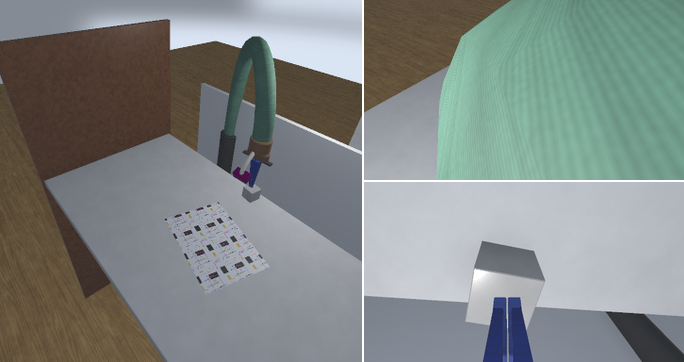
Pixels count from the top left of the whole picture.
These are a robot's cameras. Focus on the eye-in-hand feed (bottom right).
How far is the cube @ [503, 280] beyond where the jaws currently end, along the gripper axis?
About 0.010 m, forward only.

